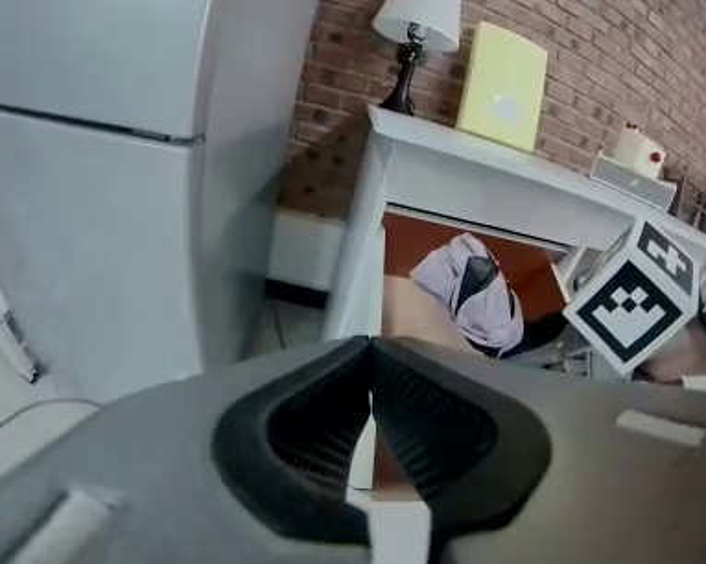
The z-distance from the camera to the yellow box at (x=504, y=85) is 54 centimetres.
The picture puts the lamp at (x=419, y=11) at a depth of 38 centimetres.
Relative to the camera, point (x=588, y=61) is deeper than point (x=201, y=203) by 24 centimetres.
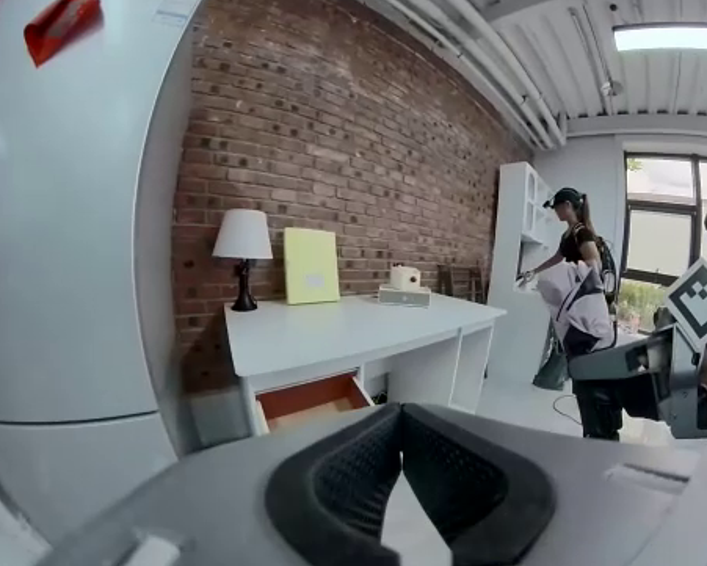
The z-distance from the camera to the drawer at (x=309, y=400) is 66 centimetres.
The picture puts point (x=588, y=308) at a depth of 18 centimetres.
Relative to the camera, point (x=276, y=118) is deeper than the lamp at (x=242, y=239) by 14 centimetres.
